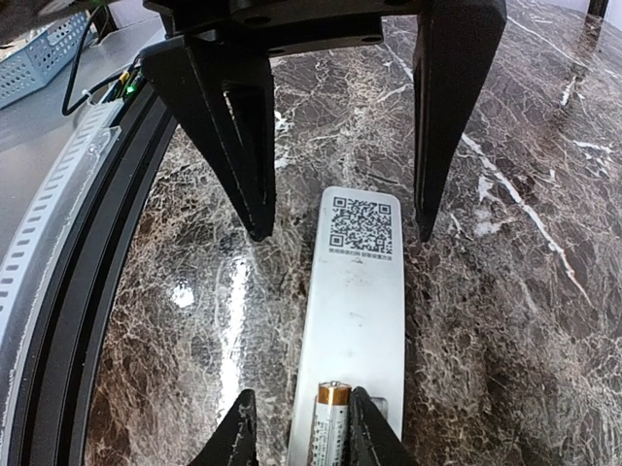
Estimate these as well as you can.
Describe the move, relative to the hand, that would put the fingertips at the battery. right: 0.8 centimeters, down: 0.3 centimeters, back: 0.9 centimeters
